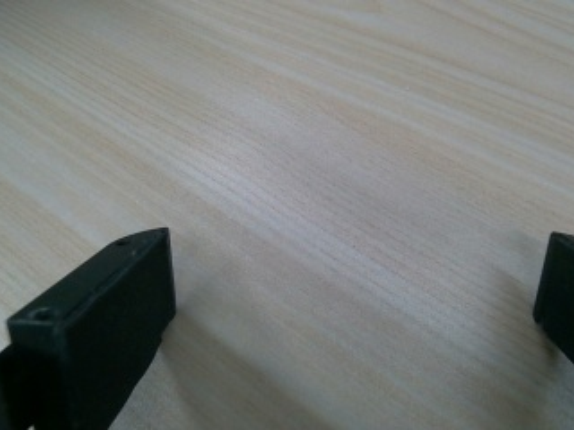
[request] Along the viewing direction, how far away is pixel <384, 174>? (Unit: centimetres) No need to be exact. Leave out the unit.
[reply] 12
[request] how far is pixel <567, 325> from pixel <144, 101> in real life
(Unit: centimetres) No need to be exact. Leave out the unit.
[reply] 14
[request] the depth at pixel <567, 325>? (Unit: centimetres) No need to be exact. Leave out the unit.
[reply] 7
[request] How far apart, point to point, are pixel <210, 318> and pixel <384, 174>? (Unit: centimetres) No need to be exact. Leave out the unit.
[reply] 6
